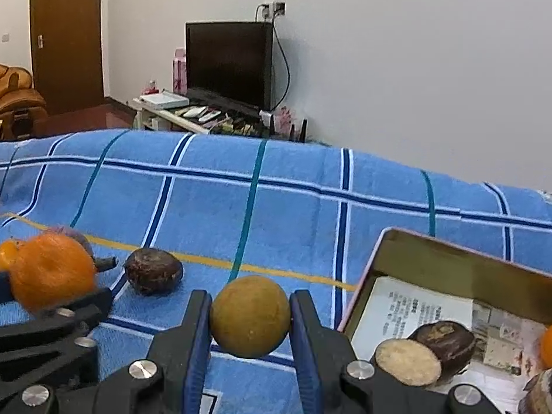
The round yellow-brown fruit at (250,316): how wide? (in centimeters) 2.5 cm
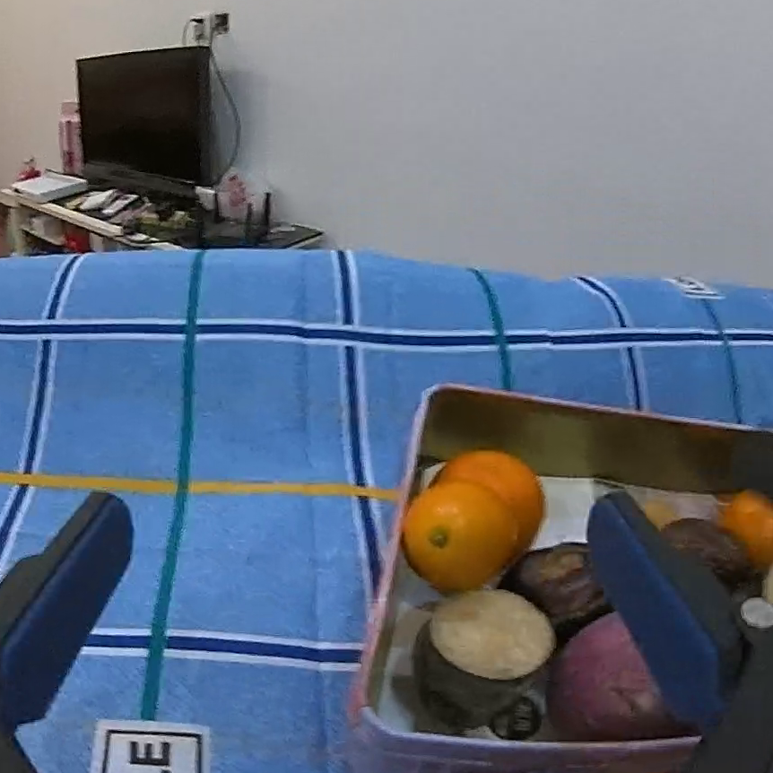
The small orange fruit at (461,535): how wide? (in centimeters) 3.2 cm
